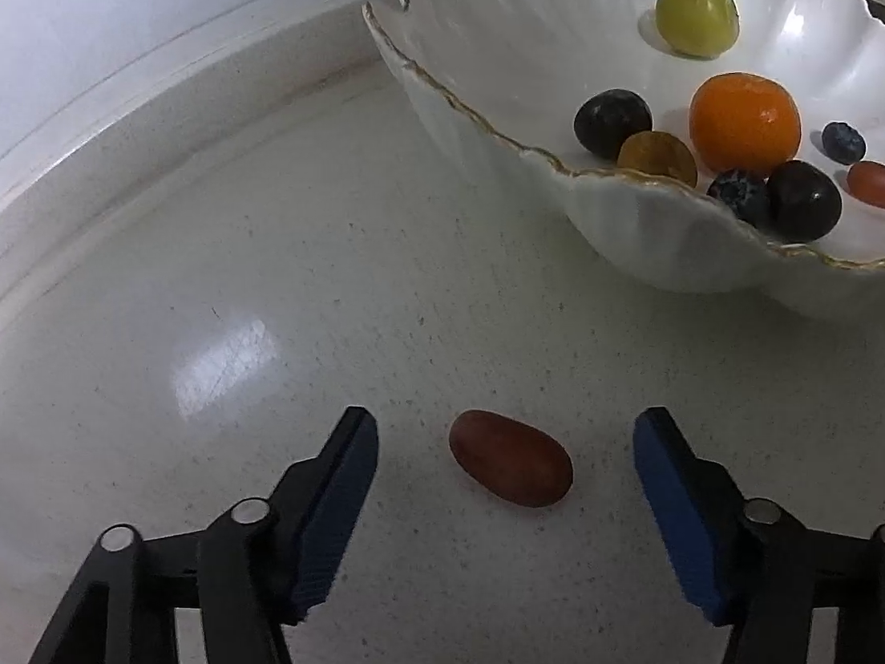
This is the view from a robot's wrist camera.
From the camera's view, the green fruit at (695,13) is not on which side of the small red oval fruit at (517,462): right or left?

left

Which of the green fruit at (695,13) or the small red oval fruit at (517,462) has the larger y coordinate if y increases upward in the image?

the green fruit

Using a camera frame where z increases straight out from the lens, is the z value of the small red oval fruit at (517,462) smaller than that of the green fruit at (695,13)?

yes

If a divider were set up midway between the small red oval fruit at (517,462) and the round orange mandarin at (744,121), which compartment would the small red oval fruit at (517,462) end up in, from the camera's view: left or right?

left

